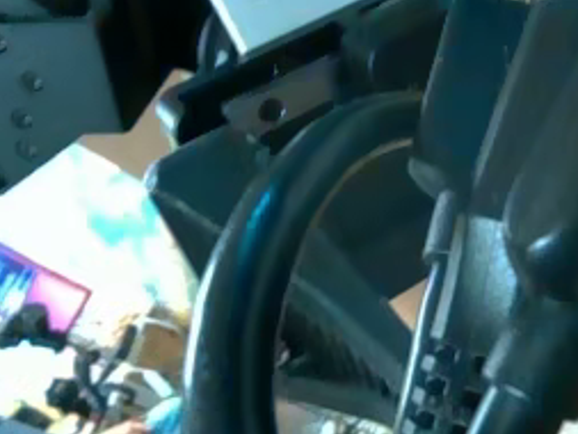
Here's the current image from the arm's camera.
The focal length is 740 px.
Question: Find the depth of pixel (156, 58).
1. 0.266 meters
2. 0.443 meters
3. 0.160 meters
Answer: 1

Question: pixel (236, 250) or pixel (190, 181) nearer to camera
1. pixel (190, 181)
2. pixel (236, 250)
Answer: 2

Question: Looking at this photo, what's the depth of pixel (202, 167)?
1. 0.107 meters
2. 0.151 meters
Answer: 2

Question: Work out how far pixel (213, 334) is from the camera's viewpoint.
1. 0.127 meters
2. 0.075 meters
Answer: 2

